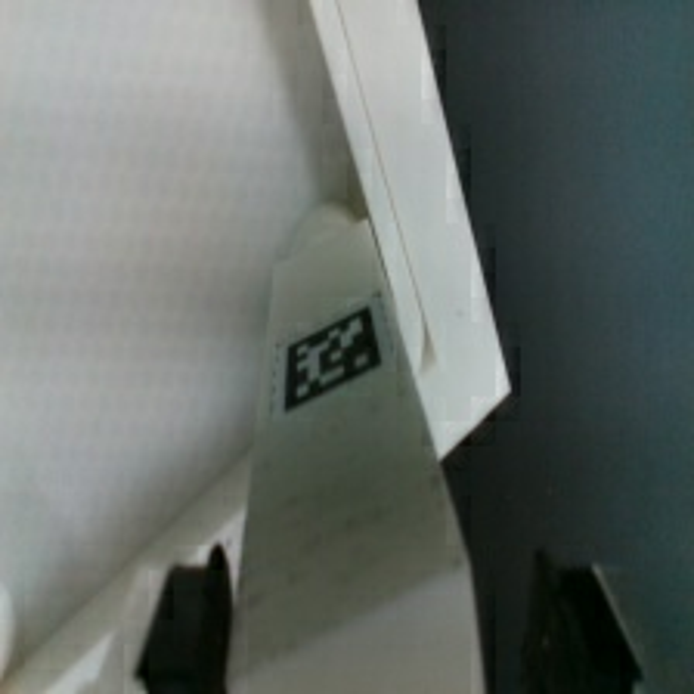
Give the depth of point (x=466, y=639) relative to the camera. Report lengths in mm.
Approximately 60 millimeters
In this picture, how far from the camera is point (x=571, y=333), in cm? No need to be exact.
Approximately 20 centimeters
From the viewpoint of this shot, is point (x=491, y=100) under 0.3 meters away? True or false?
True
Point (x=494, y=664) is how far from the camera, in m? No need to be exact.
Approximately 0.23 meters
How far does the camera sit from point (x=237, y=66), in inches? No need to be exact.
Approximately 7 inches
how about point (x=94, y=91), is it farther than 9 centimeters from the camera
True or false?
True
